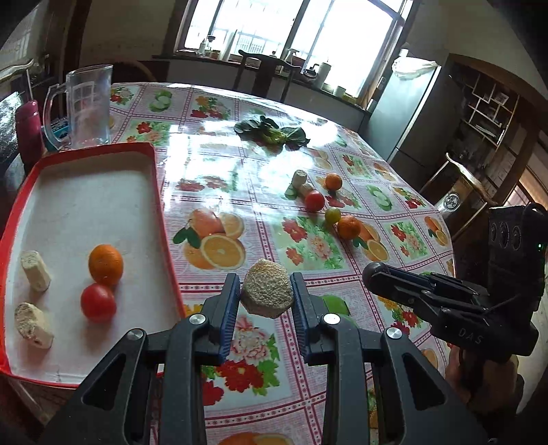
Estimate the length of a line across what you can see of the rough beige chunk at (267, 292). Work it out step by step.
Real span ≈ 3.0 cm
Opposite edges: (262, 316), (275, 262)
Apparent span = √((275 − 262)² + (316 − 262)²) = 56 px
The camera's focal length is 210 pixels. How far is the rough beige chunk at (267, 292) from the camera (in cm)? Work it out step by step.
Distance = focal length × real span ÷ apparent span = 210 × 3.0 ÷ 56 = 11.2 cm
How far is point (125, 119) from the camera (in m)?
0.334
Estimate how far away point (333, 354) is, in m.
0.062
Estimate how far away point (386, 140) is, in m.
1.397
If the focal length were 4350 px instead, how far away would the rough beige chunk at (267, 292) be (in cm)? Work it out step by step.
Distance = focal length × real span ÷ apparent span = 4350 × 3.0 ÷ 56 = 233.0 cm
